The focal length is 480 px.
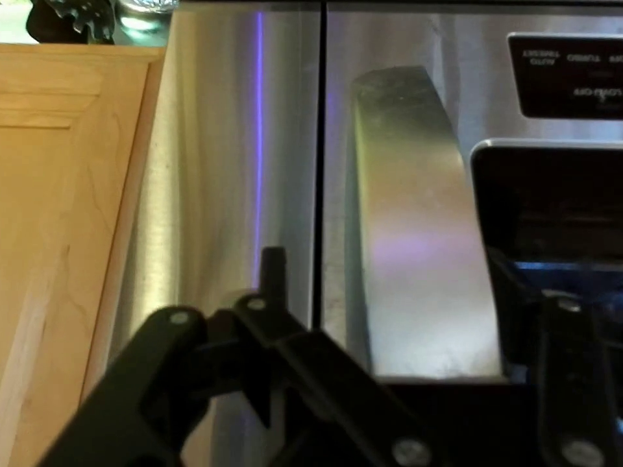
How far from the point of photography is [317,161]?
20.6cm

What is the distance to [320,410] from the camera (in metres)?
0.08

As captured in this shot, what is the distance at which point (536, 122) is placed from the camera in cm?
21.2

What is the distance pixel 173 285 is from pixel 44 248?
0.15 m

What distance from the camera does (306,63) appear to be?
22.6 cm

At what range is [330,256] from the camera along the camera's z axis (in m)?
0.19

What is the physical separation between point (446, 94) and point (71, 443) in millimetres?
199

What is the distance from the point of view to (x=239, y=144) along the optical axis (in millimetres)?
209

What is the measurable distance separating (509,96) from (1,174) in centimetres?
30.5

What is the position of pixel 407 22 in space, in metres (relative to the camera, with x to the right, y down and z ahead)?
(0.047, -0.104, 0.236)

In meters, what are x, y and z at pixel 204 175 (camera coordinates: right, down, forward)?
(-0.046, -0.025, 0.203)

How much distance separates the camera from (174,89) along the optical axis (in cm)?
22.1

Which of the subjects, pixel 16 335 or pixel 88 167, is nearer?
pixel 16 335

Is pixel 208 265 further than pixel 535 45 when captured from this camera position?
No

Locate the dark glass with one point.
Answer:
(590, 202)

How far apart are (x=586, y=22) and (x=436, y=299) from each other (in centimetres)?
18.3

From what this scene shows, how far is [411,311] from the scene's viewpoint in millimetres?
140

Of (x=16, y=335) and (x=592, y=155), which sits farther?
(x=16, y=335)
